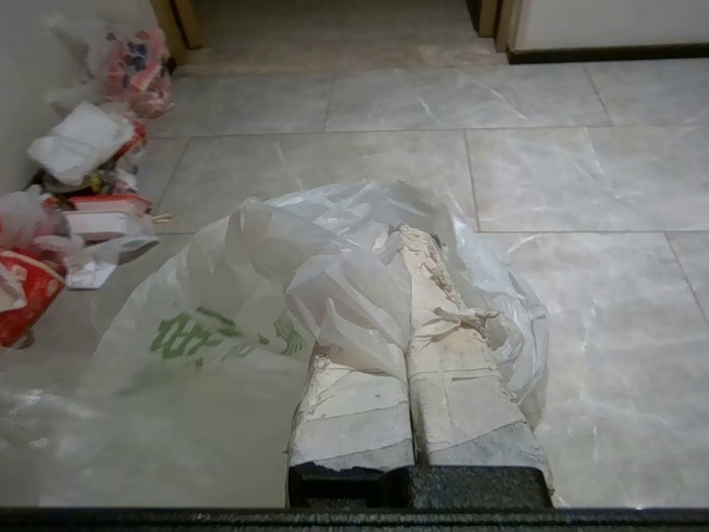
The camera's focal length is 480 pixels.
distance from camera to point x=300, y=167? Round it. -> around 1.3 metres
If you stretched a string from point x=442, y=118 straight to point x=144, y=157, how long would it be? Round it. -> around 0.9 metres
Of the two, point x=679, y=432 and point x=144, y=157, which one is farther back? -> point x=144, y=157
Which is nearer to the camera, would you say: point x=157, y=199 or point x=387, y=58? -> point x=157, y=199
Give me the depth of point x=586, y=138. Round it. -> around 1.3 metres
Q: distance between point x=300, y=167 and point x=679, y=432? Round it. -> around 1.0 metres
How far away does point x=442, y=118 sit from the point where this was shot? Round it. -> around 1.4 metres
